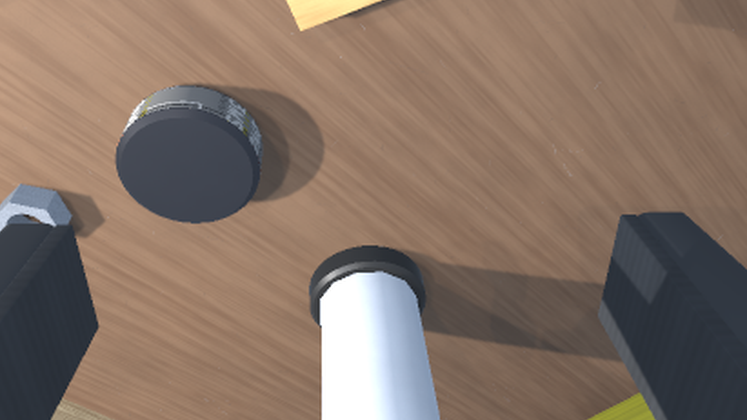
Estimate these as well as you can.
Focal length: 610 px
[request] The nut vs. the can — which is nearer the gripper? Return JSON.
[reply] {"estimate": "can"}
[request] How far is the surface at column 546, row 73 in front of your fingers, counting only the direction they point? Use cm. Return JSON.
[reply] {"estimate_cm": 30.0}
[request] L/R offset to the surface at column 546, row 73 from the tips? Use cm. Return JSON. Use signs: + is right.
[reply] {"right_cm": 12.5}
